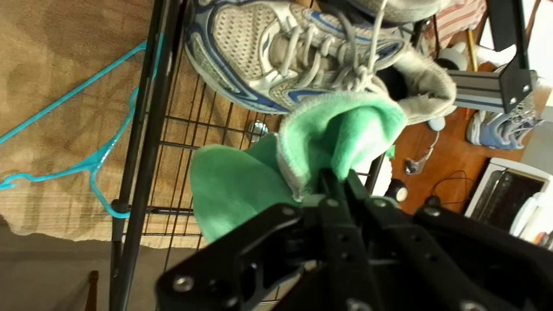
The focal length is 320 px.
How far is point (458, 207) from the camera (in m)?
1.106
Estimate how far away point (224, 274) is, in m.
0.089
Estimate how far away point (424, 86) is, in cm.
32.3
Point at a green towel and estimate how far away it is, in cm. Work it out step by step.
Pixel: (340, 130)
Opposite edges: (193, 202), (400, 108)
Size in pixels = √((400 - 193)² + (202 - 108)²) = 227 px
Physical size ≈ 12.6 cm
Distance = focal length · physical size / size in pixels = 320 · 12.6 / 227 = 17.8 cm
